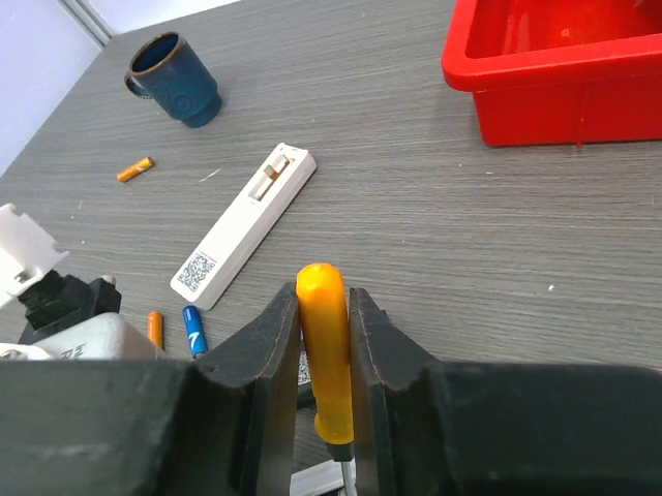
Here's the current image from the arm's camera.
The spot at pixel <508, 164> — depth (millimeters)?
271 millimeters.
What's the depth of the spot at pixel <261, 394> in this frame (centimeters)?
6.6 centimeters.
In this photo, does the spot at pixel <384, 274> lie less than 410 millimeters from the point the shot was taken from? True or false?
True.
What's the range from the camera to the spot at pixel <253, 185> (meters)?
0.328 meters.
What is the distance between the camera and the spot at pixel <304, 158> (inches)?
12.7 inches.
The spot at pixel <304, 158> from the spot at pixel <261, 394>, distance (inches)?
10.8 inches.
